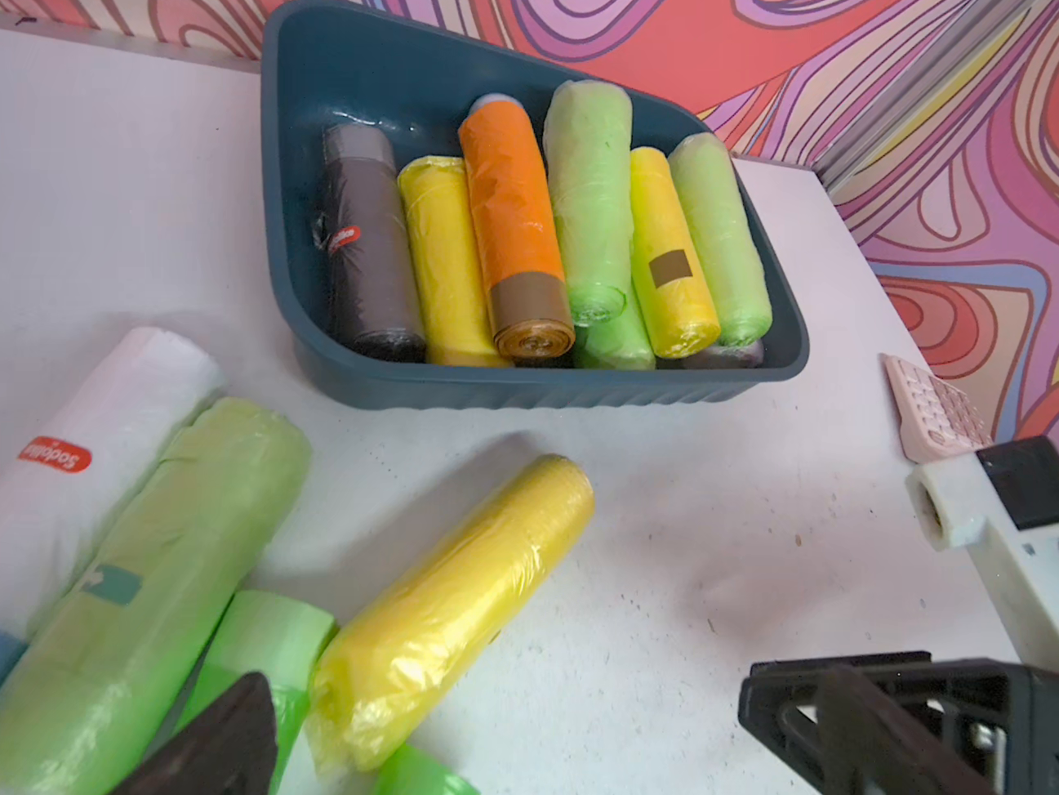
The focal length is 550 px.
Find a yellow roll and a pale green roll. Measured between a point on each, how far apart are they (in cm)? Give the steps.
Yellow roll: pixel (398, 656), depth ≈ 21.4 cm
Pale green roll: pixel (702, 163), depth ≈ 39.9 cm
Difference across the image ≈ 30.7 cm
Depth difference = 39.9 - 21.4 = 18.5 cm
Total distance = √(difference across the image² + depth difference²) = √(30.7² + 18.5²) = 35.8 cm
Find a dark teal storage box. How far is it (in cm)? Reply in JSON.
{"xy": [359, 64], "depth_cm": 36.0}
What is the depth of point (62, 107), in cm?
30.9
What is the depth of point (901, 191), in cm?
67.1
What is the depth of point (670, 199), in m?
0.365
